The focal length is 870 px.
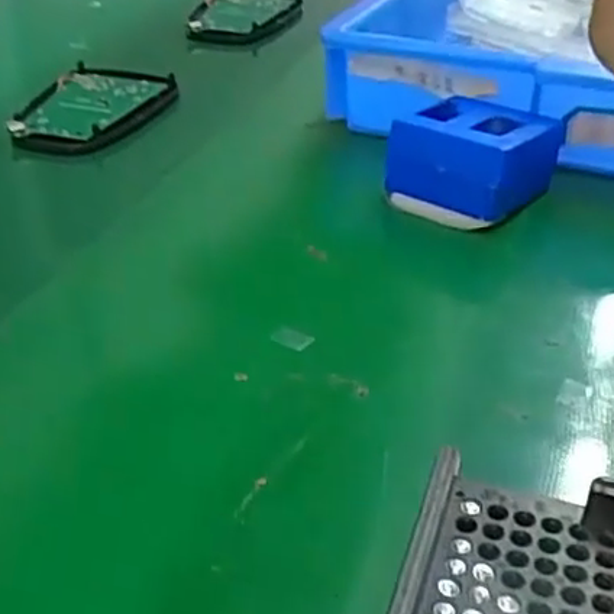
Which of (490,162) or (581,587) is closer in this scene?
(581,587)

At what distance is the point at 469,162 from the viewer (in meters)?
0.324

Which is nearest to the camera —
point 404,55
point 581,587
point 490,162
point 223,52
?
point 581,587

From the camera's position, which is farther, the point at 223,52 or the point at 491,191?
the point at 223,52

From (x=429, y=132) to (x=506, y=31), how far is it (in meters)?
0.113

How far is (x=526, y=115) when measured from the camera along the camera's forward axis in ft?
1.162

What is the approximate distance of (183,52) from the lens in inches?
22.18

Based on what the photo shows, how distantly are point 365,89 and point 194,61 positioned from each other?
0.668 feet

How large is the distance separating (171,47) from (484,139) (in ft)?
1.003

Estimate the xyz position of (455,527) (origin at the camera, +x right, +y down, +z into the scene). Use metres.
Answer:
(0.033, 0.049, 0.193)

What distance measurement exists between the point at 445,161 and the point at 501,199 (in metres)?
0.025

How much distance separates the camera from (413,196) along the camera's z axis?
1.132ft

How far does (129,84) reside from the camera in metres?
0.458

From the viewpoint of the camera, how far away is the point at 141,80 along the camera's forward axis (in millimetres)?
461

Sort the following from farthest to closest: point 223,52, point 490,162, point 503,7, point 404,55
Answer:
point 223,52 > point 503,7 > point 404,55 > point 490,162

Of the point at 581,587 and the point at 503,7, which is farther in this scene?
the point at 503,7

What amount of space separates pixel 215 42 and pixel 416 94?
204 mm

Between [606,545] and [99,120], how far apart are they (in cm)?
32.1

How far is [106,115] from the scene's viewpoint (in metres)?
0.429

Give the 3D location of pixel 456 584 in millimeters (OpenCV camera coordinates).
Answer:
(31, 58, 180)

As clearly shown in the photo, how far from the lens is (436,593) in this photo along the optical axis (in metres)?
0.179

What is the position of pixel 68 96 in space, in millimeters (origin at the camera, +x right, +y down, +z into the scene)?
(-122, -108, 444)

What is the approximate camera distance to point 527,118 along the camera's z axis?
1.151 feet
